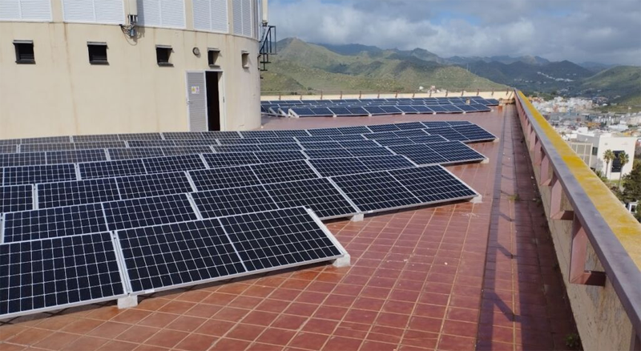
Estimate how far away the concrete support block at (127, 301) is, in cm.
518.8
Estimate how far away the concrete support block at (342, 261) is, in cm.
629.7
